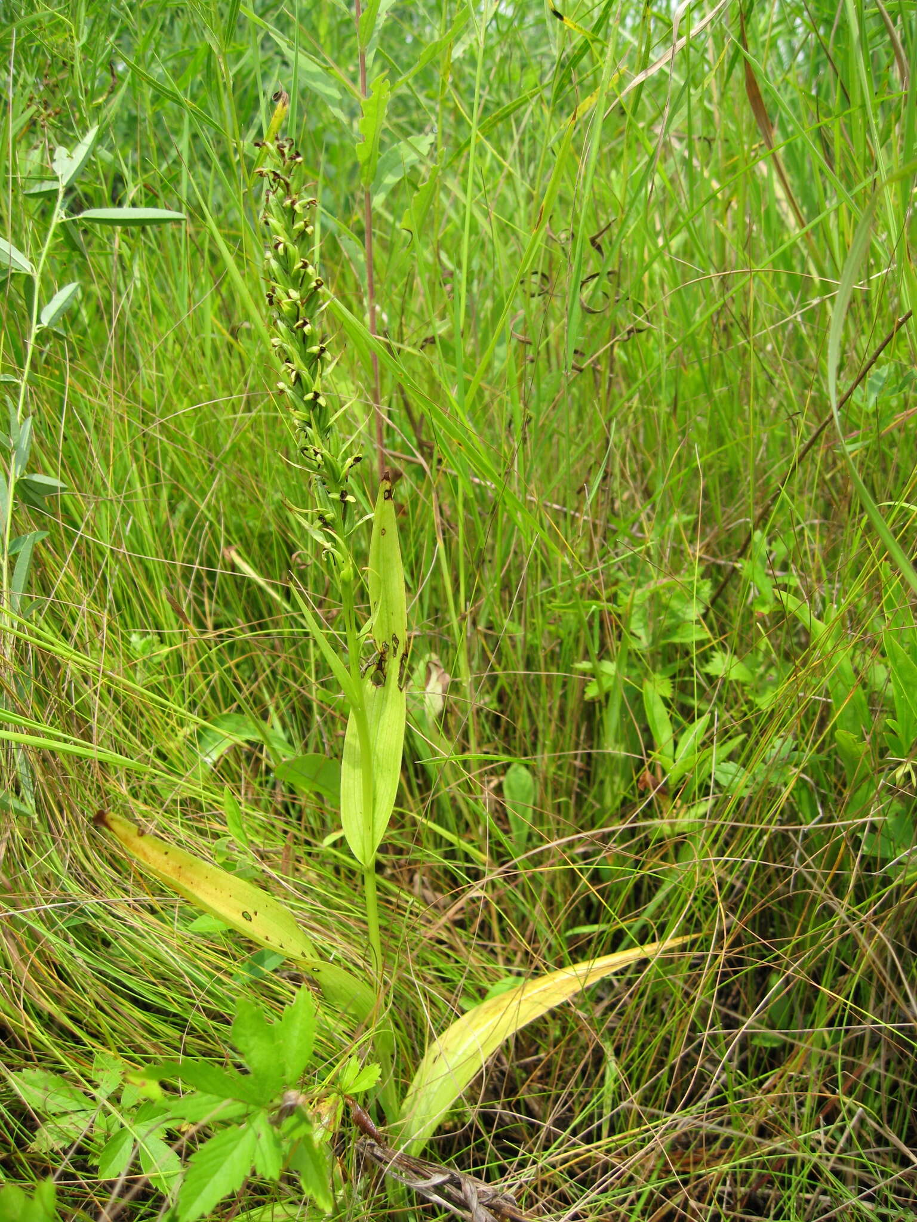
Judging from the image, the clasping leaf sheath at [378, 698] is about 130 mm long.
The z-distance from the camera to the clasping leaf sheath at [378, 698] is 386 mm.
